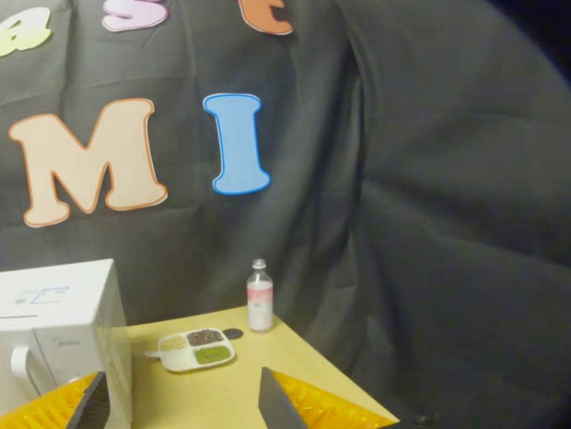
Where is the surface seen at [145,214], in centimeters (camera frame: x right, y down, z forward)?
(-33.7, -0.5, 66.1)

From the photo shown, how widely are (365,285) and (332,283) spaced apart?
0.390 ft

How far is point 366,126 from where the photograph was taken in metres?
0.949

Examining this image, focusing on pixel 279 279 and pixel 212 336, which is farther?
pixel 279 279

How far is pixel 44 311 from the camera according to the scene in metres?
0.254

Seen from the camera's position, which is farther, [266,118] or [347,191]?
[347,191]

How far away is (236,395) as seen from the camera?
42.5cm

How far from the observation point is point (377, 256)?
36.43 inches

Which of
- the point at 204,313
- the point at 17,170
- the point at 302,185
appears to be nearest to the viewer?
the point at 17,170

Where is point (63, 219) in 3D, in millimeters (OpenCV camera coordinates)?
(-515, -3, 554)

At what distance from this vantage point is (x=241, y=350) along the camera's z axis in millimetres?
580

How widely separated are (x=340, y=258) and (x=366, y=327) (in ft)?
0.982

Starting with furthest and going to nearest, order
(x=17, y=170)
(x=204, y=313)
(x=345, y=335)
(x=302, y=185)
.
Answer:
1. (x=345, y=335)
2. (x=302, y=185)
3. (x=204, y=313)
4. (x=17, y=170)

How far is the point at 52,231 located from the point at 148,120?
0.398m

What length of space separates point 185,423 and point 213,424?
0.046m

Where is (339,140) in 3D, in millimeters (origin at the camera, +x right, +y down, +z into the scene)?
(188, -267, 930)

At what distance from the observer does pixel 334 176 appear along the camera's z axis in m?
0.928

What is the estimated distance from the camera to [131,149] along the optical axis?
0.631m

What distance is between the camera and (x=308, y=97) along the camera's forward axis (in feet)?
2.845

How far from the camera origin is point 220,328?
0.672 m

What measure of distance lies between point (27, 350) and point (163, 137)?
24.20 inches

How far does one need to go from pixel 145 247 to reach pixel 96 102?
445mm
